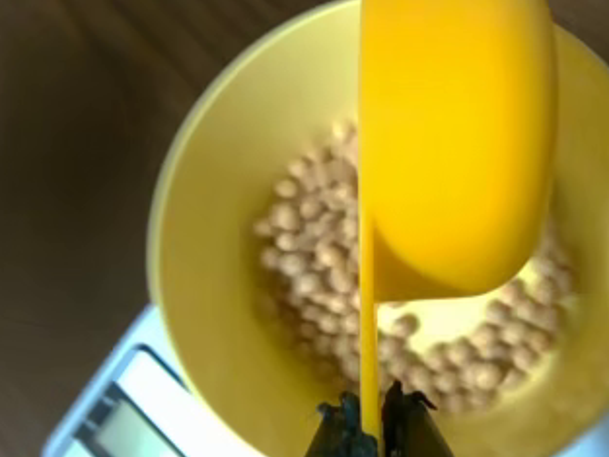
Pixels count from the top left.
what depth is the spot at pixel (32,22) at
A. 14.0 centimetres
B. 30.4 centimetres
B. 30.4 centimetres
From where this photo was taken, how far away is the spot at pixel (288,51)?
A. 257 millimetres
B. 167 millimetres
B. 167 millimetres
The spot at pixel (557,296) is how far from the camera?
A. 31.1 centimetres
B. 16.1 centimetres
B. 16.1 centimetres
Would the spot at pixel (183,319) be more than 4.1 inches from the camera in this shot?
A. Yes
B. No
A. Yes
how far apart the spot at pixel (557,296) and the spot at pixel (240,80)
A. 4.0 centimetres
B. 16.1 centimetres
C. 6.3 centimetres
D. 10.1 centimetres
D. 10.1 centimetres
